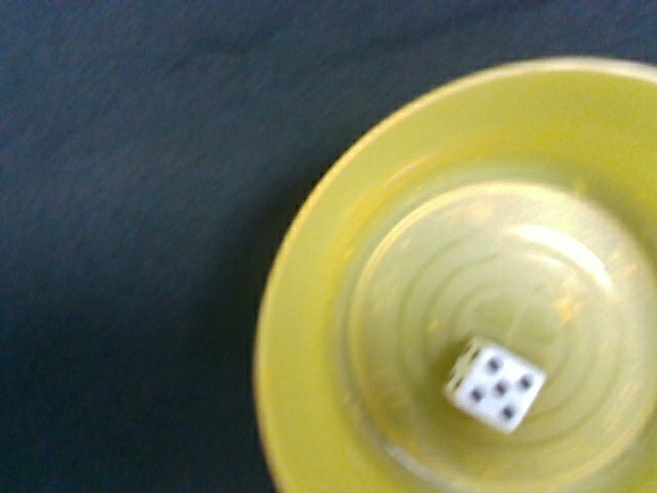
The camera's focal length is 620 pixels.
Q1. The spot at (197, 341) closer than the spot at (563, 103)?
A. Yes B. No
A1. B.

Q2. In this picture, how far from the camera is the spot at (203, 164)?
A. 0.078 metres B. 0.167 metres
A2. B.

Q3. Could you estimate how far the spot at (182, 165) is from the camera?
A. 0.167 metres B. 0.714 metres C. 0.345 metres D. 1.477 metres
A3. A.

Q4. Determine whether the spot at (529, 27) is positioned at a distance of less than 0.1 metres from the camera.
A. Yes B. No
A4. B.

